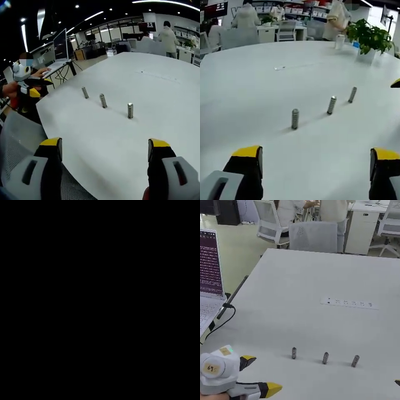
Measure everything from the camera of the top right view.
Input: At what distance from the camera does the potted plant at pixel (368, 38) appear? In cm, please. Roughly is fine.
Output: 69 cm.
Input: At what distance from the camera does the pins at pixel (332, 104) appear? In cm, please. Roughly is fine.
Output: 32 cm.
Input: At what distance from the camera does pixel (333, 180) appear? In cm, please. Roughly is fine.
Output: 19 cm.
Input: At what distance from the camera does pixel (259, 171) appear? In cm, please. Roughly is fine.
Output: 8 cm.
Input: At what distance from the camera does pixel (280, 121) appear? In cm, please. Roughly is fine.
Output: 31 cm.
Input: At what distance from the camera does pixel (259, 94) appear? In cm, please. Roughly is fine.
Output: 40 cm.
